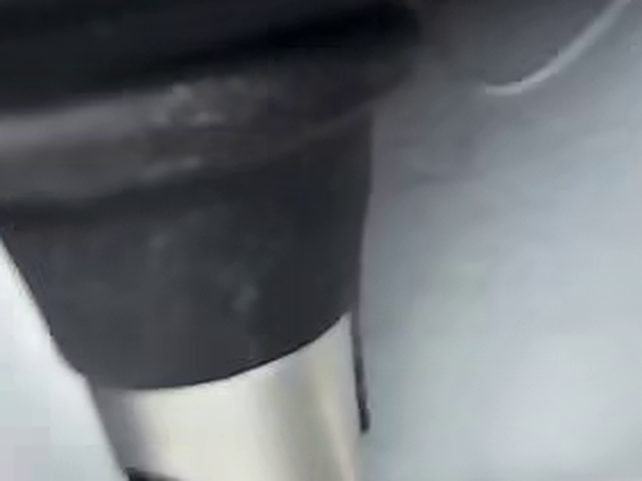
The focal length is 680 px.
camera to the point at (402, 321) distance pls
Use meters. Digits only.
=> 0.086
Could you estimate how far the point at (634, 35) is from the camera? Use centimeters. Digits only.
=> 8.1
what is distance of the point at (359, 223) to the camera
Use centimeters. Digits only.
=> 6.5
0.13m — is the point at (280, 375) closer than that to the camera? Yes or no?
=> Yes
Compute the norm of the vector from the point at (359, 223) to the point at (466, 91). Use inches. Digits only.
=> 1.2
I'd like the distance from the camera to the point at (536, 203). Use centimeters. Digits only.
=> 8.2
